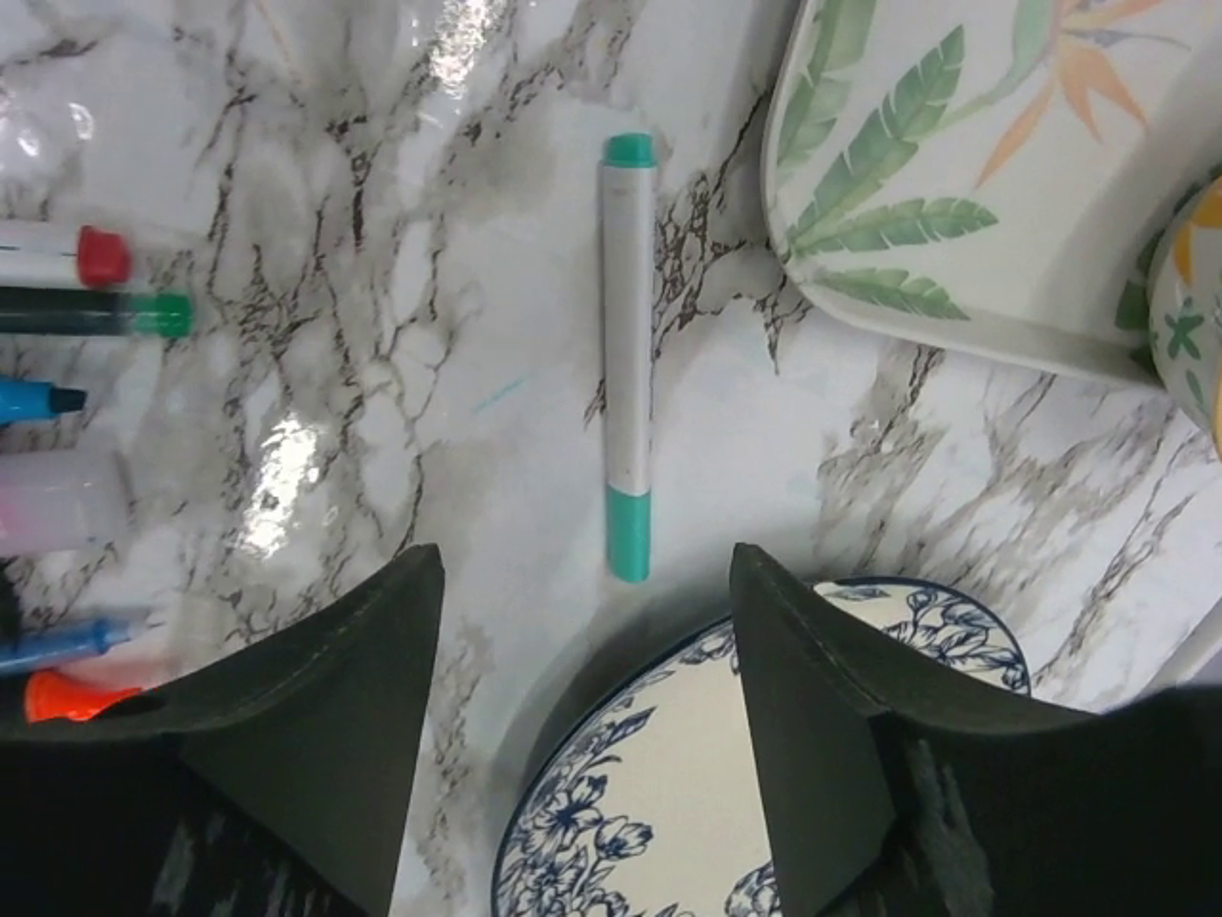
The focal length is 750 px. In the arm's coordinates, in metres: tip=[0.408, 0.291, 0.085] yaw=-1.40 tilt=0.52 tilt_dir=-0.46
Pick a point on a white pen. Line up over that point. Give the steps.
White pen: at (631, 163)
Going straight down, the gripper lands at: (518, 436)
Gap right in the image ≈ 0.029 m
Gap up in the image ≈ 0.069 m
Image right, in the arm's axes = (cos(yaw), sin(yaw)) = (cos(-1.40), sin(-1.40)) = (0.170, -0.985)
Image up, in the arm's axes = (-sin(yaw), cos(yaw)) = (0.985, 0.170)
Move = gap right × image right + gap up × image up = 0.029 × (0.170, -0.985) + 0.069 × (0.985, 0.170) = (0.073, -0.017) m
Target = tip + move = (0.408, 0.291) + (0.073, -0.017) = (0.481, 0.274) m
Length of the move = √(0.073² + (-0.017)²) = 0.075 m
Lined up before the move (within 0.02 m)? 0.075 ≥ 0.02, so no
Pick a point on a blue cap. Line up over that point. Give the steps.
Blue cap: at (625, 511)
Going straight down, the gripper lands at: (518, 436)
Gap right in the image ≈ 0.027 m
Gap up in the image ≈ -0.023 m
Image right, in the arm's axes = (cos(yaw), sin(yaw)) = (cos(-1.40), sin(-1.40)) = (0.170, -0.985)
Image up, in the arm's axes = (-sin(yaw), cos(yaw)) = (0.985, 0.170)
Move = gap right × image right + gap up × image up = 0.027 × (0.170, -0.985) + (-0.023) × (0.985, 0.170) = (-0.018, -0.031) m
Target = tip + move = (0.408, 0.291) + (-0.018, -0.031) = (0.390, 0.260) m
Length of the move = √((-0.018)² + (-0.031)²) = 0.036 m
Lined up before the move (within 0.02 m)? 0.036 ≥ 0.02, so no
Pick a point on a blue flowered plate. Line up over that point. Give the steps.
Blue flowered plate: at (638, 820)
Going straight down, the gripper lands at: (518, 436)
Gap right in the image ≈ 0.031 m
Gap up in the image ≈ -0.155 m
Image right, in the arm's axes = (cos(yaw), sin(yaw)) = (cos(-1.40), sin(-1.40)) = (0.170, -0.985)
Image up, in the arm's axes = (-sin(yaw), cos(yaw)) = (0.985, 0.170)
Move = gap right × image right + gap up × image up = 0.031 × (0.170, -0.985) + (-0.155) × (0.985, 0.170) = (-0.147, -0.057) m
Target = tip + move = (0.408, 0.291) + (-0.147, -0.057) = (0.261, 0.234) m
Length of the move = √((-0.147)² + (-0.057)²) = 0.158 m
Lined up before the move (within 0.02 m)? 0.158 ≥ 0.02, so no
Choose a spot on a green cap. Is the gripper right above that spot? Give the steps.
Green cap: at (163, 314)
Going straight down, the gripper lands at: (518, 436)
Gap right in the image ≈ -0.076 m
Gap up in the image ≈ 0.044 m
Image right, in the arm's axes = (cos(yaw), sin(yaw)) = (cos(-1.40), sin(-1.40)) = (0.170, -0.985)
Image up, in the arm's axes = (-sin(yaw), cos(yaw)) = (0.985, 0.170)
Move = gap right × image right + gap up × image up = -0.076 × (0.170, -0.985) + 0.044 × (0.985, 0.170) = (0.030, 0.082) m
Target = tip + move = (0.408, 0.291) + (0.030, 0.082) = (0.438, 0.373) m
Length of the move = √(0.030² + 0.082²) = 0.087 m
Lined up (within 0.02 m)? 0.087 ≥ 0.02, so no
